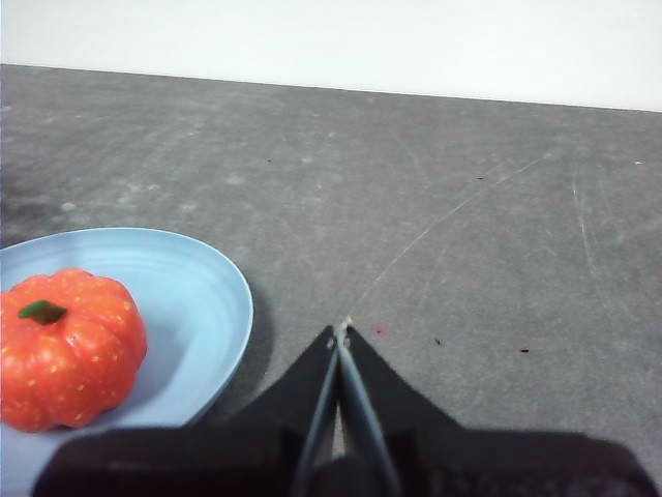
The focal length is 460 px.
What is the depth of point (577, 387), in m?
0.27
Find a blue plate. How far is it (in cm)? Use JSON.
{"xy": [198, 300], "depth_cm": 30.5}
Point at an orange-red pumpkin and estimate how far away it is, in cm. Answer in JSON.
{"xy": [65, 349], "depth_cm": 20.1}
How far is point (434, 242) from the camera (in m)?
0.38
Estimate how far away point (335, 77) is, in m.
0.73
